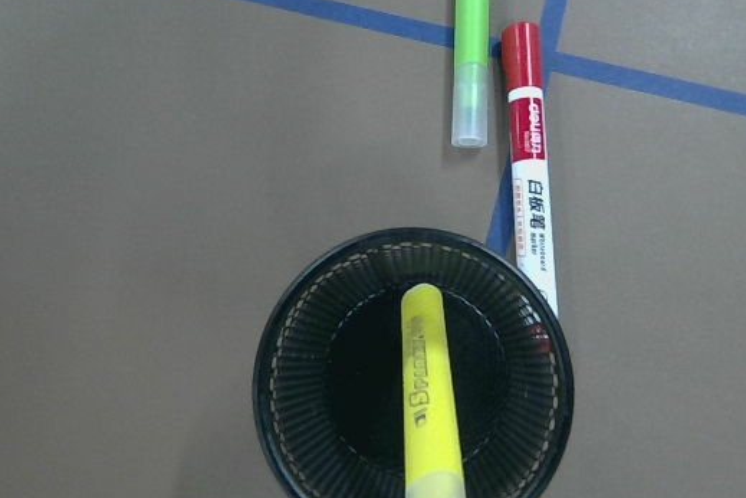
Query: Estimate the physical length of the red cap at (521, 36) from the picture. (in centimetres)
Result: Roughly 2.9 cm.
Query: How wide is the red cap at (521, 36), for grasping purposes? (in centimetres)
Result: 1.6 cm, roughly.
